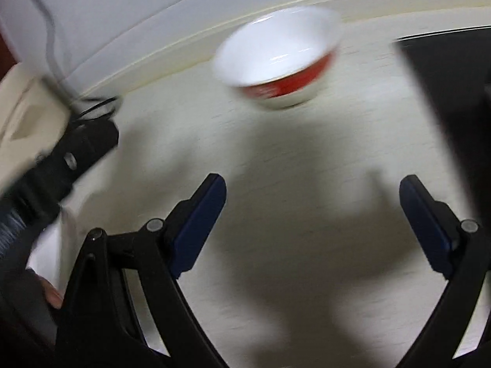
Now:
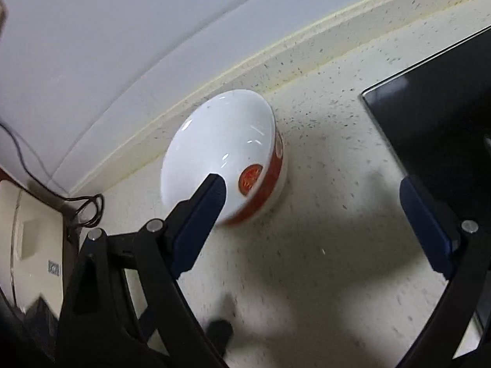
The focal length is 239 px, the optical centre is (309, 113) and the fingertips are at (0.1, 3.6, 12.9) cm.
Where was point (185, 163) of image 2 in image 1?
[236, 60]
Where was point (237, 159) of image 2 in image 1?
[284, 60]
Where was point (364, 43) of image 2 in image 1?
[404, 13]
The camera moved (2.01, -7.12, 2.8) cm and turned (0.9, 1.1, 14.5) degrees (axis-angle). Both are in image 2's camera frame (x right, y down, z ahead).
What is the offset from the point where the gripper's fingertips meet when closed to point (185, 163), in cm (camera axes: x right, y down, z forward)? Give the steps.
Match in image 1: (236, 60)
Lens distortion: too large to triangulate
Estimated depth ≈ 16.1 cm
Right of the camera ≈ -9.3 cm
Down from the camera ≈ 3.8 cm
Offset = (right, down, depth) - fingertips = (-9.3, 3.8, 16.1) - (0.1, 3.6, 12.9) = (-9.4, 0.2, 3.2) cm
Is that point where the fingertips would close? no
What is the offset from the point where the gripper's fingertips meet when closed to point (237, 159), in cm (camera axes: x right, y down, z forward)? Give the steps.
Match in image 1: (284, 60)
Lens distortion: small
With the camera's turn undone = (284, 60) rotated by (-0.9, -1.1, -14.5) degrees = (267, 72)
Parallax in y = 72 - 159 = -87 px
Pixels from centre = 72 - 113 = -41 px
Depth = (focal length · move down - pixels from centre · move ahead) / parallax = (239 · (-7.12) - (-41) · 2.8) / (-87) = (-1701.68 - (-114.8)) / (-87) = -1586.88 / (-87) = 18.2 cm
Right of the camera ≈ -5.7 cm
Down from the camera ≈ 3.7 cm
Offset = (right, down, depth) - fingertips = (-5.7, 3.7, 18.2) - (0.1, 3.6, 12.9) = (-5.8, 0.1, 5.3) cm
Is that point where the fingertips would close? no
